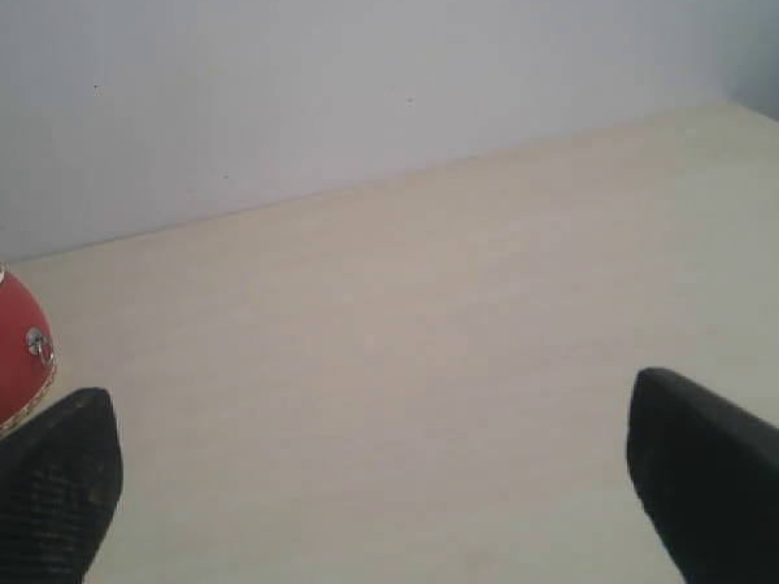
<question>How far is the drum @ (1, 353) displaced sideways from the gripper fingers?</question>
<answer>0.242 meters to the left</answer>
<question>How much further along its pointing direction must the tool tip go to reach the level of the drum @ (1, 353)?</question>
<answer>0.287 meters</answer>
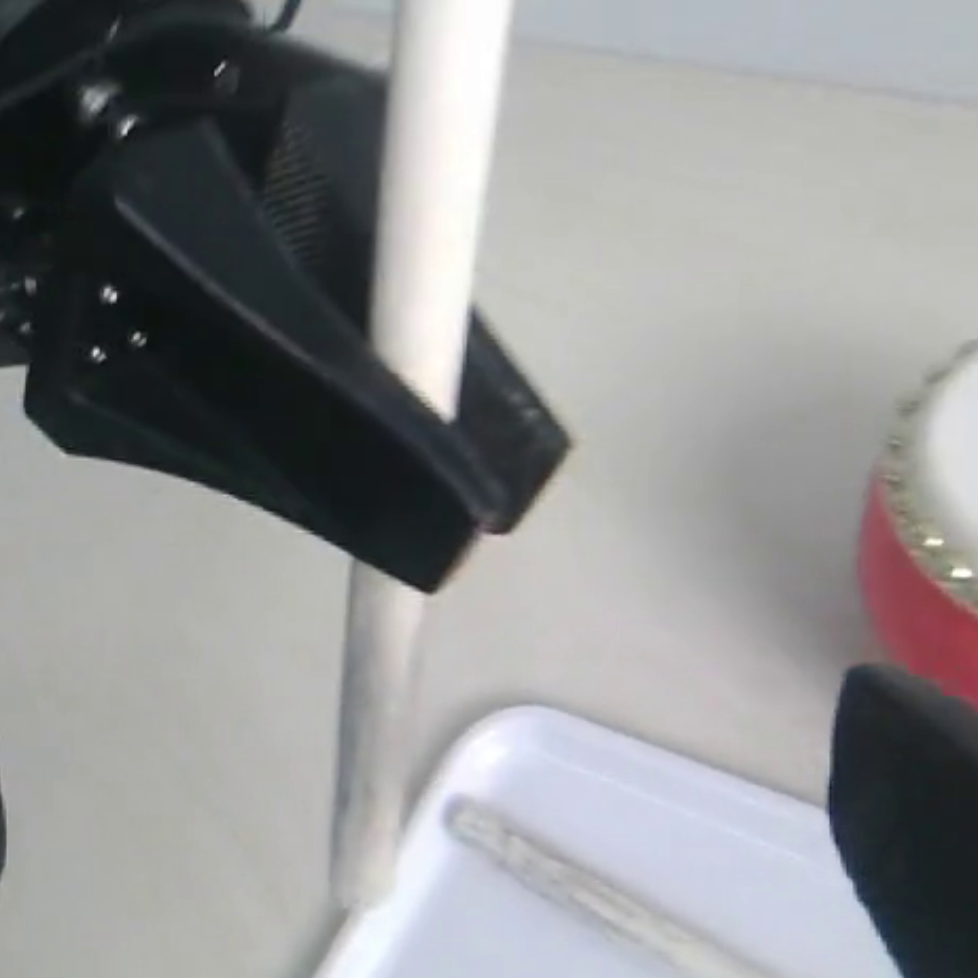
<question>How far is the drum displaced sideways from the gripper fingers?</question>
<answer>0.149 meters to the right</answer>
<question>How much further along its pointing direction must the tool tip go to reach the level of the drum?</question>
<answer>0.149 meters</answer>
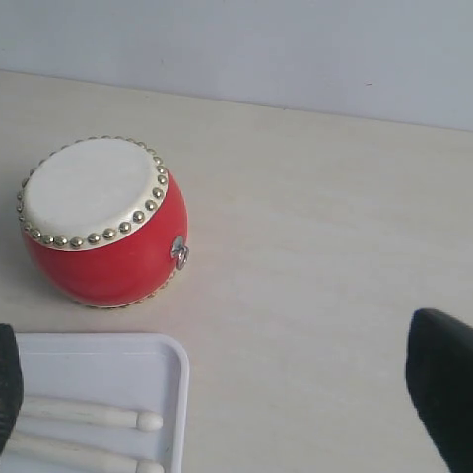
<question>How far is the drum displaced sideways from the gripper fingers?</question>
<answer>0.077 meters to the left</answer>
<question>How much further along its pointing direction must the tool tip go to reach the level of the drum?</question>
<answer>0.248 meters</answer>
